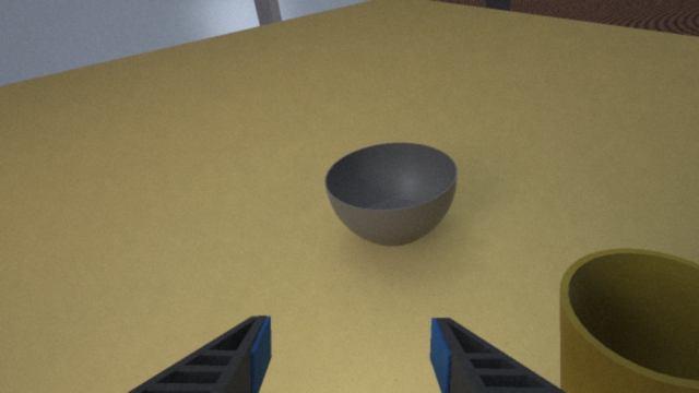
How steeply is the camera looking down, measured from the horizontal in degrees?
33 deg

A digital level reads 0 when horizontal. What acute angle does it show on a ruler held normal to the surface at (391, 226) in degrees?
11 deg

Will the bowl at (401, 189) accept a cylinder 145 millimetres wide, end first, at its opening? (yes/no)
no

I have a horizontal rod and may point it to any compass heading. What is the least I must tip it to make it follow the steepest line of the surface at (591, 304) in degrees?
82 deg

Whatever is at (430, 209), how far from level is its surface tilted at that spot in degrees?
85 deg

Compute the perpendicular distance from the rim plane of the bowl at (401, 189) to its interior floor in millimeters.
45 millimetres

